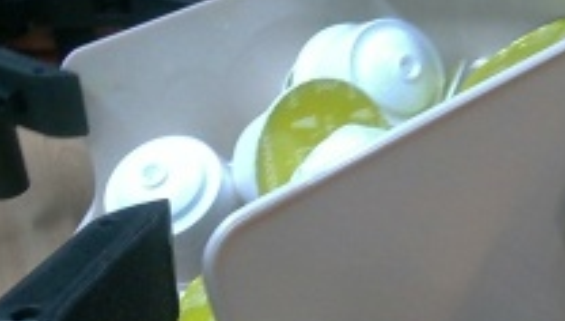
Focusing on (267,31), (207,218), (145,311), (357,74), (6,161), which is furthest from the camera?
(6,161)

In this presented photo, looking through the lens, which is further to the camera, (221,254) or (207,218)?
(207,218)

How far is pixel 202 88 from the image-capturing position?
0.727 feet

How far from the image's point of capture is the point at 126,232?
7.7cm

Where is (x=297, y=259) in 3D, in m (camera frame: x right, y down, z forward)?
(0.003, 0.018, 0.107)

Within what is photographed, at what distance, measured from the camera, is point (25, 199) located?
38.8cm

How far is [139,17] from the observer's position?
27.7 cm

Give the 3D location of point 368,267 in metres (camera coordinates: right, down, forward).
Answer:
(0.017, 0.022, 0.116)

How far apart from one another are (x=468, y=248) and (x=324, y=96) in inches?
2.46

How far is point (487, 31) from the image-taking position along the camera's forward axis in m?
0.199

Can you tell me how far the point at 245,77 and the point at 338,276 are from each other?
0.128 m

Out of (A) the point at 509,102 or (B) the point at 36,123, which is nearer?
(A) the point at 509,102

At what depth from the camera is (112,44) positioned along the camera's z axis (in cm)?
20.8

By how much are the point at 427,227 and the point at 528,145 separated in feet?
0.099

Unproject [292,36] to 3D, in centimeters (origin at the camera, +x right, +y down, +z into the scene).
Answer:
(0.4, -4.7, 23.1)

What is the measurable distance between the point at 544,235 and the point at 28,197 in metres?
0.335

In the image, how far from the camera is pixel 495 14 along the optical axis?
19.3cm

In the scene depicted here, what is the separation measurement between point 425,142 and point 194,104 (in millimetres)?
125

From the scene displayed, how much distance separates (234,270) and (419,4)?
0.510ft

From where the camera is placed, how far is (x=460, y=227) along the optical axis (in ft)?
0.410

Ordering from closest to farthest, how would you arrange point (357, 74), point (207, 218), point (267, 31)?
point (207, 218)
point (357, 74)
point (267, 31)

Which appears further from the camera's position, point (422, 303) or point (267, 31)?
point (267, 31)

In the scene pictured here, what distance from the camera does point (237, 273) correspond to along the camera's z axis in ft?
0.335
